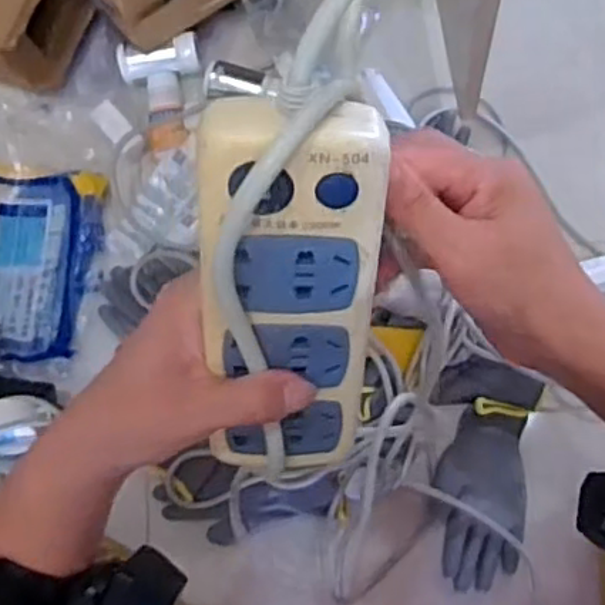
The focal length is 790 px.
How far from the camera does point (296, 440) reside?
0.365m

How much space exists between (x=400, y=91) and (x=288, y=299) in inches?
29.37

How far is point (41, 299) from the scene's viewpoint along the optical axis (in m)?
0.984

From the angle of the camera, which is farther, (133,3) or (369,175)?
(133,3)

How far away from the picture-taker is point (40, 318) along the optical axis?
97.7 centimetres

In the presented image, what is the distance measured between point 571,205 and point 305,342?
69.6cm

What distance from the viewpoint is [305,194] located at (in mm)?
281

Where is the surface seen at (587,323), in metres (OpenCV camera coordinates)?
(0.115, 0.009, 0.312)

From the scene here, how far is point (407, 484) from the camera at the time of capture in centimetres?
86.3

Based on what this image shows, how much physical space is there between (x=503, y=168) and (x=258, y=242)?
112mm

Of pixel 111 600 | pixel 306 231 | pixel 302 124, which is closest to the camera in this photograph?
pixel 302 124

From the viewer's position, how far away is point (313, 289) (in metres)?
0.310

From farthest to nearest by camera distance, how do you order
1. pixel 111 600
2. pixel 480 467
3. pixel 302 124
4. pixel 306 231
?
pixel 480 467
pixel 111 600
pixel 306 231
pixel 302 124

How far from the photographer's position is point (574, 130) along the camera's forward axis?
0.928m

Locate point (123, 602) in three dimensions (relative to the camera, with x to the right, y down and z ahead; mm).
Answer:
(-81, 137, 375)

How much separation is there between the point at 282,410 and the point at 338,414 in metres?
0.038

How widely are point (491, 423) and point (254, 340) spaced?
0.611 meters

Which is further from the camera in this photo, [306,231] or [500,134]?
[500,134]

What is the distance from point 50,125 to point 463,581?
738mm

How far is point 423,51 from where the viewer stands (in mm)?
1013

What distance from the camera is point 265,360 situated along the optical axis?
1.083 ft

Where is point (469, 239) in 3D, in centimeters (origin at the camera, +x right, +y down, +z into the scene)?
(6.8, -2.6, 31.9)

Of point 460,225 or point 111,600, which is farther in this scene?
point 111,600
